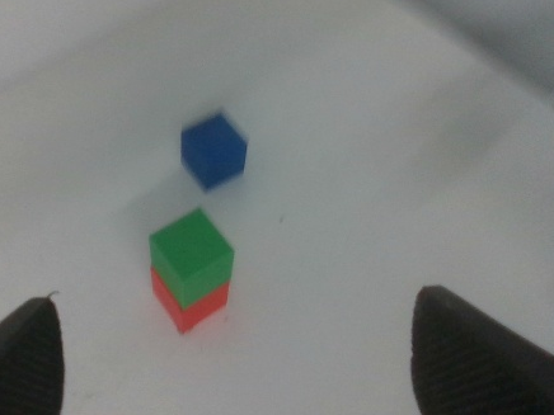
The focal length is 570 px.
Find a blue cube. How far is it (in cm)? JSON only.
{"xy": [214, 144], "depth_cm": 57.5}
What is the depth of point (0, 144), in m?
0.640
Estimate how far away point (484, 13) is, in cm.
86.6
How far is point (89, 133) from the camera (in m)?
0.648
